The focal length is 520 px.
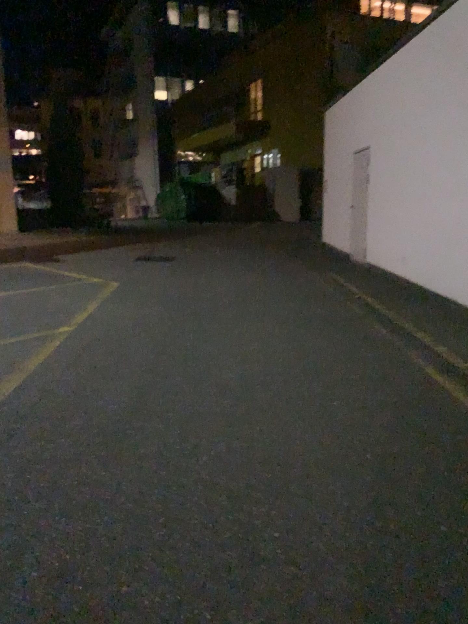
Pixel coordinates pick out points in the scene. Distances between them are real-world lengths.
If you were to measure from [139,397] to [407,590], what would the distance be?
223cm

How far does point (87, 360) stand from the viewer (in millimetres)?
4418

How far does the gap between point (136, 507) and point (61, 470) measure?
55cm

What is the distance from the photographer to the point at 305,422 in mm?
3311

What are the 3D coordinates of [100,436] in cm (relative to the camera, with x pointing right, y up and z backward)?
(-79, -77, -308)

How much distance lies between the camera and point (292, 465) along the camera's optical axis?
2.78 metres

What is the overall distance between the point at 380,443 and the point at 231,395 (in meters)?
1.12

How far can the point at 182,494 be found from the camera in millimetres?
2494

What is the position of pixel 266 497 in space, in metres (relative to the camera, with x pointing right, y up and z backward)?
(0.16, -0.92, -2.48)

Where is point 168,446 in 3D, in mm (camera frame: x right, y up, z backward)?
(-370, -804, -2973)

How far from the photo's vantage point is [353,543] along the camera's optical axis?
2.16 m

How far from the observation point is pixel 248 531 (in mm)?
2227

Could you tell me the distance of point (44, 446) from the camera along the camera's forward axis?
2.96 meters

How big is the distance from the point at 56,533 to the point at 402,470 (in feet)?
5.67

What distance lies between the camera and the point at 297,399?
3650 millimetres

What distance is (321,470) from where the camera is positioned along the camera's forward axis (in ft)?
8.97

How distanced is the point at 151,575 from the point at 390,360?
304 cm

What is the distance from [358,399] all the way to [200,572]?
198 centimetres
